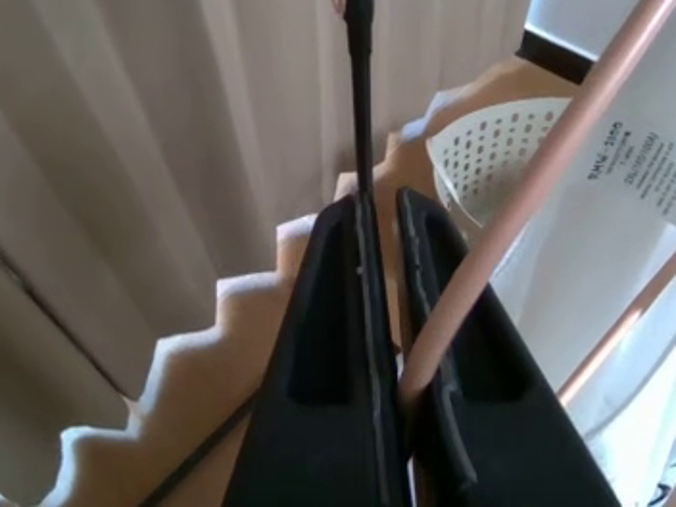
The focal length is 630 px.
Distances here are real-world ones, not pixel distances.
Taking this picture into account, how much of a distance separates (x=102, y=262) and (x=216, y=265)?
254mm

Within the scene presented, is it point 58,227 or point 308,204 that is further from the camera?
point 308,204

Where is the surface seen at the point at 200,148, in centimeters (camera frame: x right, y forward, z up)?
(-20.6, 93.3, 15.9)

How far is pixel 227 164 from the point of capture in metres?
0.994

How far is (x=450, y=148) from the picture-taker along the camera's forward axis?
116.0 cm

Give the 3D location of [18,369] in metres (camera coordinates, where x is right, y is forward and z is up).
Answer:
(-0.481, 0.933, -0.174)

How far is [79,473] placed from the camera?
1.149 meters

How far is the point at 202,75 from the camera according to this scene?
0.852 metres

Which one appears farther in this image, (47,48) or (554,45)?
(554,45)

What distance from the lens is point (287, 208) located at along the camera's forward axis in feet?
3.916

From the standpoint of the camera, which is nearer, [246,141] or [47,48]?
[47,48]

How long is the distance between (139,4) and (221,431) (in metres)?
0.767

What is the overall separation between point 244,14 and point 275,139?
0.814 ft

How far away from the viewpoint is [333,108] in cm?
111.5

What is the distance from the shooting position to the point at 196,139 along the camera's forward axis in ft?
2.996

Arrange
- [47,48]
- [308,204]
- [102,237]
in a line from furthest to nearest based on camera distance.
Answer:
[308,204]
[102,237]
[47,48]

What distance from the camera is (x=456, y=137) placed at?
114.8cm

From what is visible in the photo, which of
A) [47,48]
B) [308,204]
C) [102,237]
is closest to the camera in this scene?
[47,48]

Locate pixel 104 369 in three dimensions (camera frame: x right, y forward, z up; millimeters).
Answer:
(-401, 1069, -199)

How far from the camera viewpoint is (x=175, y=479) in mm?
1127

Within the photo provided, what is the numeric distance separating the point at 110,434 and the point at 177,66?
729 millimetres

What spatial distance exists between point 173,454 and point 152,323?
0.836ft

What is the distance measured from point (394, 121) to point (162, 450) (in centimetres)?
75.9
